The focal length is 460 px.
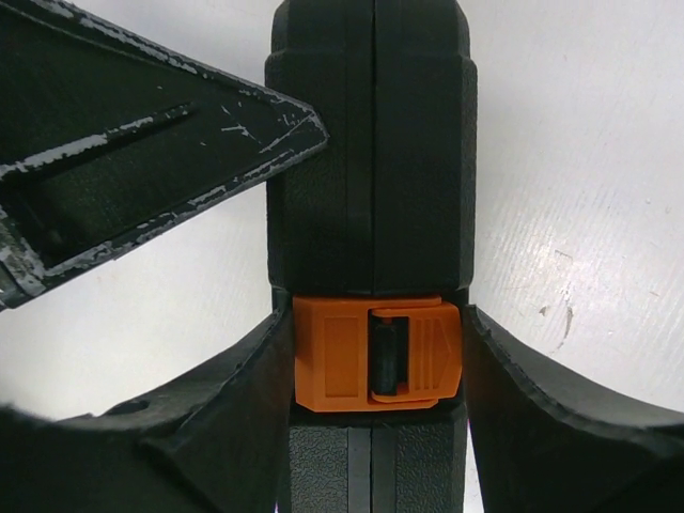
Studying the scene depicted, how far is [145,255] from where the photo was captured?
1.043ft

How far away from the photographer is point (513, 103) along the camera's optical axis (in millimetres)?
259

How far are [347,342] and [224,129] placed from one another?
0.223 ft

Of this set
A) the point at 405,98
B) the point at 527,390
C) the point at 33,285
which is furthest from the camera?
the point at 405,98

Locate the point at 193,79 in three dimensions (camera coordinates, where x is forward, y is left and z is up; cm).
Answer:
(13.1, 3.9, 4.8)

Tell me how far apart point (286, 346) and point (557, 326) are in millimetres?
200

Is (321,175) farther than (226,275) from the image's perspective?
No

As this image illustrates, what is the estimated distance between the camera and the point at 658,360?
0.863 feet

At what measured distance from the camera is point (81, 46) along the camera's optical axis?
0.121m

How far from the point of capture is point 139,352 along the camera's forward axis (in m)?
0.330

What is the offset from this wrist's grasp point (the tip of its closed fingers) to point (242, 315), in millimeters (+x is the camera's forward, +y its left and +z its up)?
(162, 75, -21)

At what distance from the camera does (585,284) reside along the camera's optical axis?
26.5 cm

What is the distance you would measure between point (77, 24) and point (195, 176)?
0.043 metres

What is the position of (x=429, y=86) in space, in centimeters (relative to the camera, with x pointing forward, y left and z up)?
(14.3, -2.7, 5.2)

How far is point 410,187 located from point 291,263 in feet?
0.140

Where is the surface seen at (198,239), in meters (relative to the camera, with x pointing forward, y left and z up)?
(0.309, 0.090, 0.011)

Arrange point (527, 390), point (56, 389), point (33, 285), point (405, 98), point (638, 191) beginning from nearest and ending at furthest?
point (527, 390) → point (33, 285) → point (405, 98) → point (638, 191) → point (56, 389)

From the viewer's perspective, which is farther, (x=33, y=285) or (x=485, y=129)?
(x=485, y=129)

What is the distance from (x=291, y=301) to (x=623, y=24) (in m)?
0.237

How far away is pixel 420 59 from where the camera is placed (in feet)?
0.469

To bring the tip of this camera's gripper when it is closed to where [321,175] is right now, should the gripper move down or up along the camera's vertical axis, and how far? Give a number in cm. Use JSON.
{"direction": "up", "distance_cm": 4.1}

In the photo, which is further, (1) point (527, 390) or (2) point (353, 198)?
(2) point (353, 198)

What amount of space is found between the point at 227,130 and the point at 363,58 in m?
0.047

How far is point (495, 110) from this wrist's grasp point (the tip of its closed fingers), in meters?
0.167

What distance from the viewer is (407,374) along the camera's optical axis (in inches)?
5.48

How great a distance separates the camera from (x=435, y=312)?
13.7 centimetres

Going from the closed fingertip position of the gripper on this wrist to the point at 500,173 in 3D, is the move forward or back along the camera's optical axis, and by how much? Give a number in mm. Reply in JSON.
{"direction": "forward", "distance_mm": 116}
